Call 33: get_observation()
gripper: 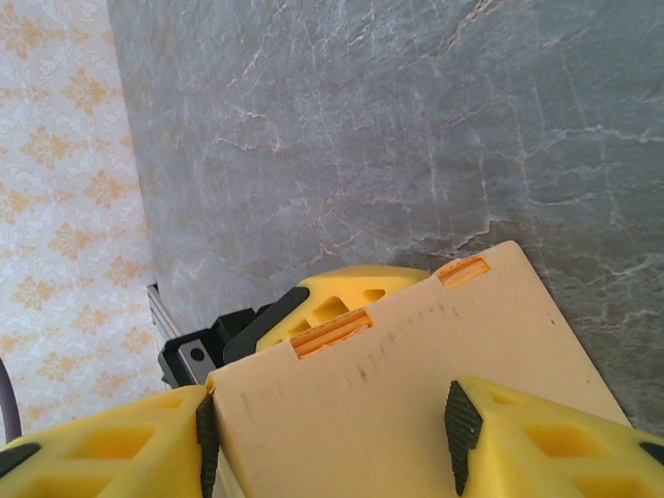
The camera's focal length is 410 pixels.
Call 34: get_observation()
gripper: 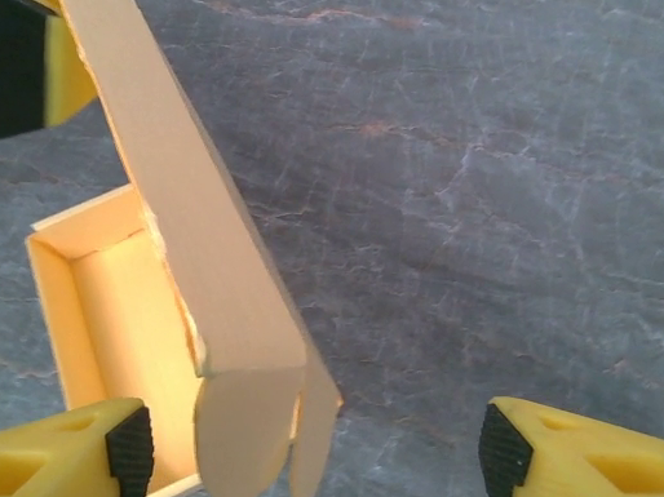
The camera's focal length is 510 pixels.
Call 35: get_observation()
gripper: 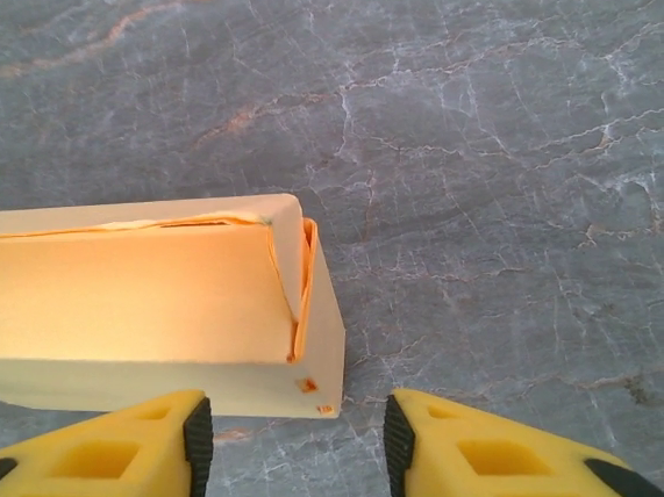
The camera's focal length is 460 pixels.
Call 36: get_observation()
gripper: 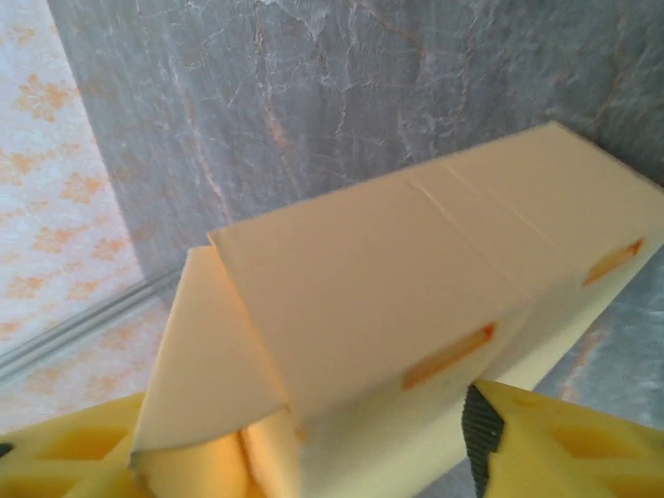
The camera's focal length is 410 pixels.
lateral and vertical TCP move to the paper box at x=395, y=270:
right by 1.2 cm and up by 3.1 cm
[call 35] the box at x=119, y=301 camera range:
11.5 cm
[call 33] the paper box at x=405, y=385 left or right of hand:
right
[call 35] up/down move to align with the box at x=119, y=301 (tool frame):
up by 0.8 cm
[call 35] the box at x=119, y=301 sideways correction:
left by 4.6 cm
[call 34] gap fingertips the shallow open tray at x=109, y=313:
21.7 cm
